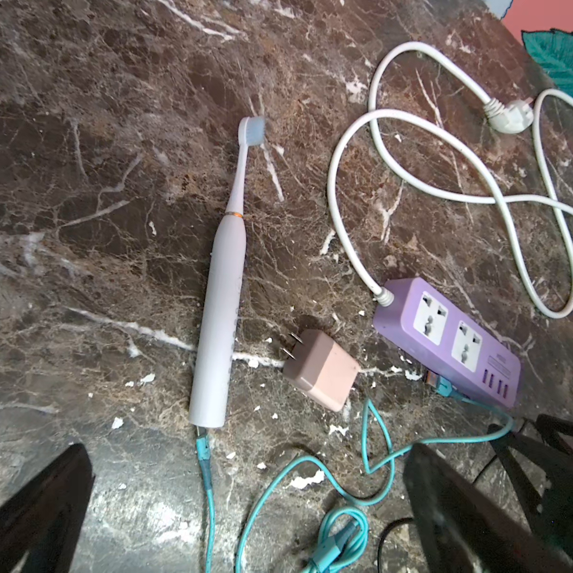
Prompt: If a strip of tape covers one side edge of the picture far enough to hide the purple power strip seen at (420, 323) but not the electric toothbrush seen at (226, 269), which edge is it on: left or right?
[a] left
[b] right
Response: b

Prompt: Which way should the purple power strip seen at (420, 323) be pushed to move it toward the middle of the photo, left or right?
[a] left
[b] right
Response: a

